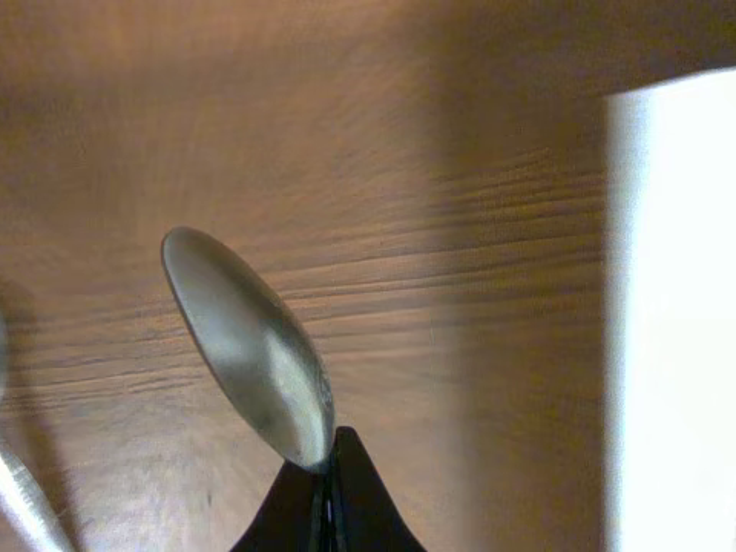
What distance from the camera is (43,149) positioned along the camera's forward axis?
14.7cm

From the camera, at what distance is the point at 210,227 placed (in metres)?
0.157

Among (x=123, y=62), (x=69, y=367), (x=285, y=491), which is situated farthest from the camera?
(x=69, y=367)

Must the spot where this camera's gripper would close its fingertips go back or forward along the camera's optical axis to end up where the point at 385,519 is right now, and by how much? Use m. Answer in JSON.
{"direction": "back", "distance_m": 0.034}

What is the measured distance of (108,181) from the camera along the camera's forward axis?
0.494ft

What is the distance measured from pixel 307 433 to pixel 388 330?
0.089 metres

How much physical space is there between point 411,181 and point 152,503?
0.152m

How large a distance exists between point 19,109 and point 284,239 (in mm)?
90

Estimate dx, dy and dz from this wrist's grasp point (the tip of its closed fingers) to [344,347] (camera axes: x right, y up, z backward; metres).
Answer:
(-0.001, 0.009, -0.077)

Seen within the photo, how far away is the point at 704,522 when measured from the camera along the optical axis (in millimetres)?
205

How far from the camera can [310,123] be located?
0.498ft

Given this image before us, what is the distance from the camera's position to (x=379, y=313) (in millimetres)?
169

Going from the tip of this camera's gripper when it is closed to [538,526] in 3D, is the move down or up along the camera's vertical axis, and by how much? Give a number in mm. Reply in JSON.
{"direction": "down", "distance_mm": 65}

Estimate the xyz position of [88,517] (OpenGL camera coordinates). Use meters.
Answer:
(-0.107, -0.092, -0.181)

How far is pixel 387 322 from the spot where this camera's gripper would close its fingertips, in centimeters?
7.9

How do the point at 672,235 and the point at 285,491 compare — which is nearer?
the point at 285,491

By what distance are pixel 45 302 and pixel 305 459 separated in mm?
128

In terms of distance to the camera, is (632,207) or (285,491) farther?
(632,207)

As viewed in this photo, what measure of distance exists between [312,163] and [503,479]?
0.448 feet

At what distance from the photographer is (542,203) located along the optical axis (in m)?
0.164

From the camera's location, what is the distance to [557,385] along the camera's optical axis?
18.2 centimetres

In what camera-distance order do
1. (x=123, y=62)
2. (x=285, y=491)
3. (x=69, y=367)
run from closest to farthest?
(x=285, y=491), (x=123, y=62), (x=69, y=367)

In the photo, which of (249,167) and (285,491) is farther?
(249,167)

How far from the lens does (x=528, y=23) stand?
0.150 m

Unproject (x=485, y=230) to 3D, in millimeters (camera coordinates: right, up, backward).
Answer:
(38, 15, -165)

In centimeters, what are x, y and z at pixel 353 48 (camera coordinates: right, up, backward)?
(-0.5, 6.8, -14.8)
